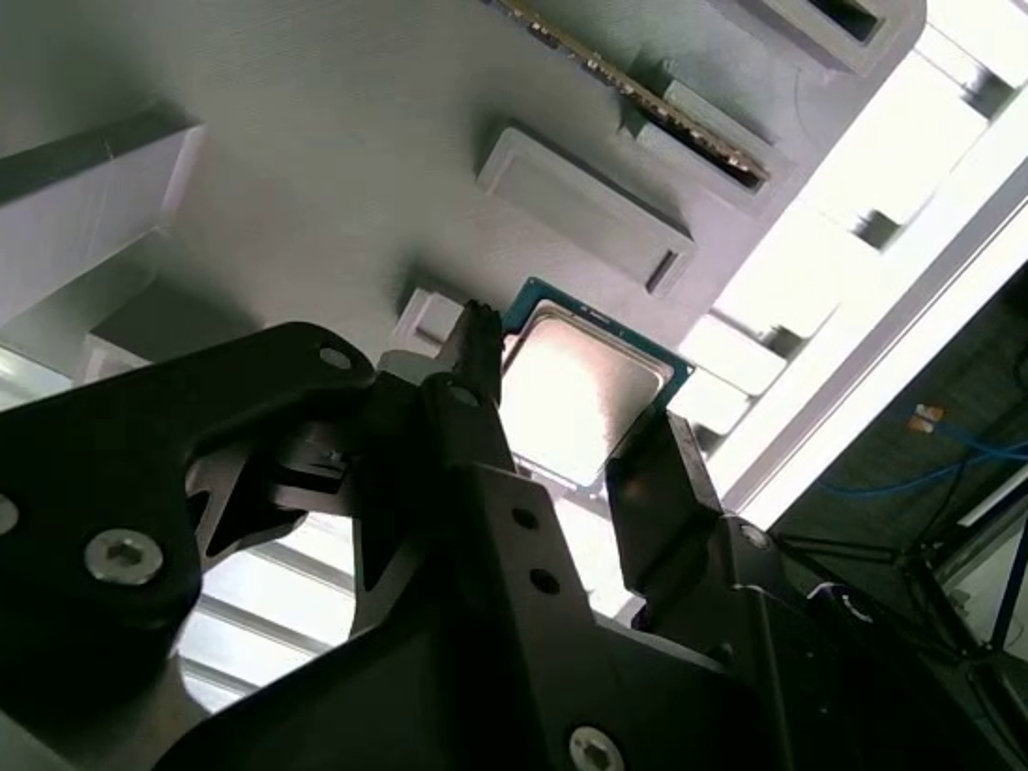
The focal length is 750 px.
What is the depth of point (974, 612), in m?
1.227
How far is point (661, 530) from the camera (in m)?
0.135
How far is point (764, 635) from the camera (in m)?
0.094
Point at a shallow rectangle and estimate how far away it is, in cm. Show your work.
Position in the image: (603, 223)
Opposite edges: (492, 153), (683, 271)
Apparent size = √((683 − 492)² + (271 − 153)²) = 225 px
Physical size ≈ 5.8 cm
Distance from the camera = focal length × physical size ÷ apparent size = 750 × 5.8 ÷ 225 = 19.3 cm
